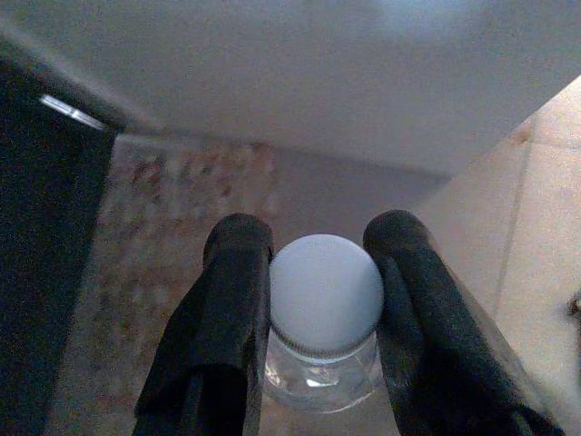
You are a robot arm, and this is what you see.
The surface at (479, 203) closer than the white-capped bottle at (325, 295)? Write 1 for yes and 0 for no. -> 0
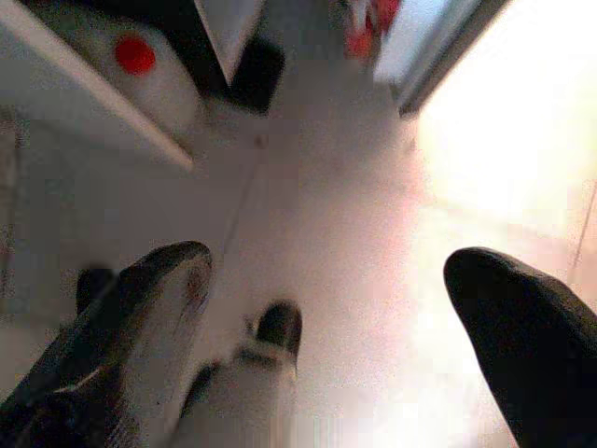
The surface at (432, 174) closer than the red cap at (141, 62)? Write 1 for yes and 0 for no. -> 0
